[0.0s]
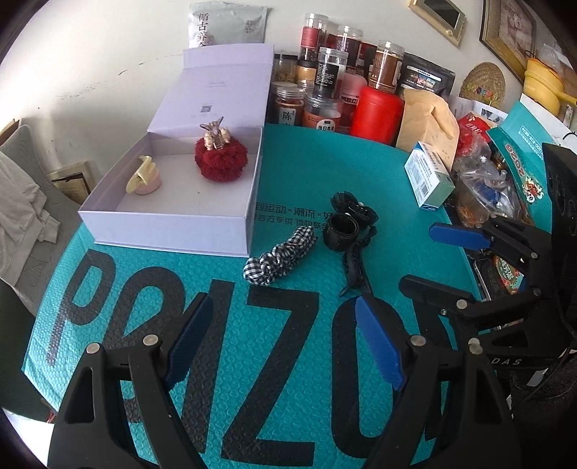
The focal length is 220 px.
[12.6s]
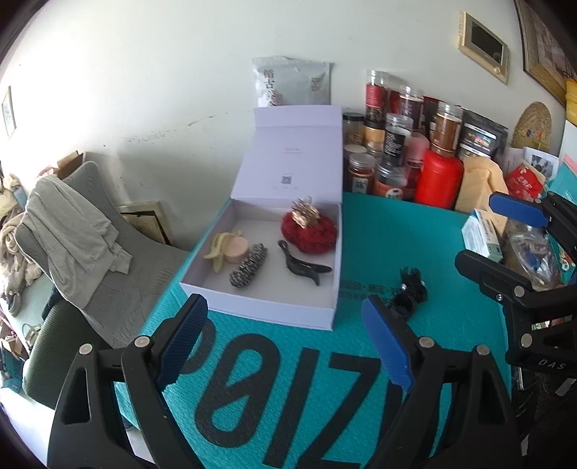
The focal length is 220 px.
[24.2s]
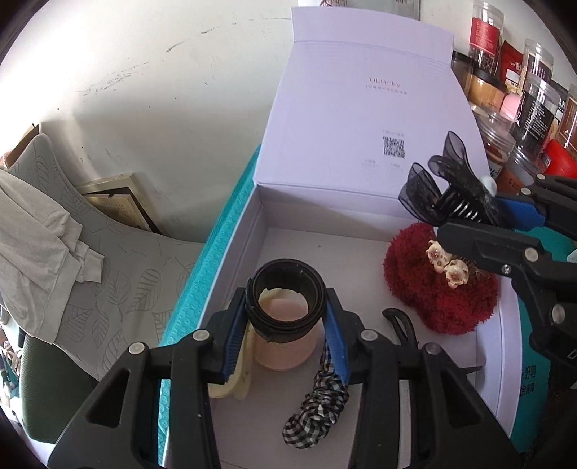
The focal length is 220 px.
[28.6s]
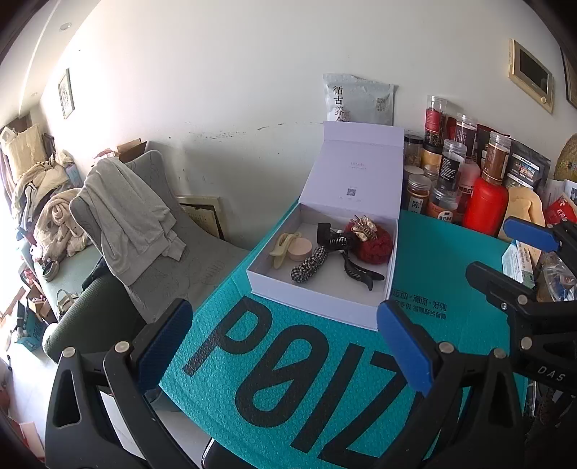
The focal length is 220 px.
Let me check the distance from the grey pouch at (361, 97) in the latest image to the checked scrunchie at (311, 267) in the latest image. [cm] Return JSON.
{"answer_cm": 48.1}
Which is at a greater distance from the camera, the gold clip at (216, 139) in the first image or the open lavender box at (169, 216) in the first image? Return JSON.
{"answer": "gold clip"}
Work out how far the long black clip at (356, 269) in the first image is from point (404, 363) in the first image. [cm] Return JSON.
{"answer_cm": 17.1}
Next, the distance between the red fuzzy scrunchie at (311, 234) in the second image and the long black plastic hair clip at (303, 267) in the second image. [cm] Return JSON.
{"answer_cm": 5.8}
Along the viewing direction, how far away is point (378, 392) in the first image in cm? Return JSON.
{"answer_cm": 16.0}
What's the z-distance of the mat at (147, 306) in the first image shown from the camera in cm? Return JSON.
{"answer_cm": 19.8}
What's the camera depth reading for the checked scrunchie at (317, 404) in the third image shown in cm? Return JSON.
{"answer_cm": 11.0}
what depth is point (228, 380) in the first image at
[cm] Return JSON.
{"answer_cm": 16.3}
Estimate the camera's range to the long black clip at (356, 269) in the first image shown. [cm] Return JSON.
{"answer_cm": 22.9}
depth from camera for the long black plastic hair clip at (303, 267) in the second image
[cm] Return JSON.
{"answer_cm": 36.2}
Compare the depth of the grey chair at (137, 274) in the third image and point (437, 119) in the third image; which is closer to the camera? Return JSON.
{"answer": "point (437, 119) in the third image"}
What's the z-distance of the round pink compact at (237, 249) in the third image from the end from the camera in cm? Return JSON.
{"answer_cm": 40.4}
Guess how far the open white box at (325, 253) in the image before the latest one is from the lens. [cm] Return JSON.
{"answer_cm": 19.7}
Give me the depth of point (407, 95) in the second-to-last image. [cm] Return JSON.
{"answer_cm": 16.5}
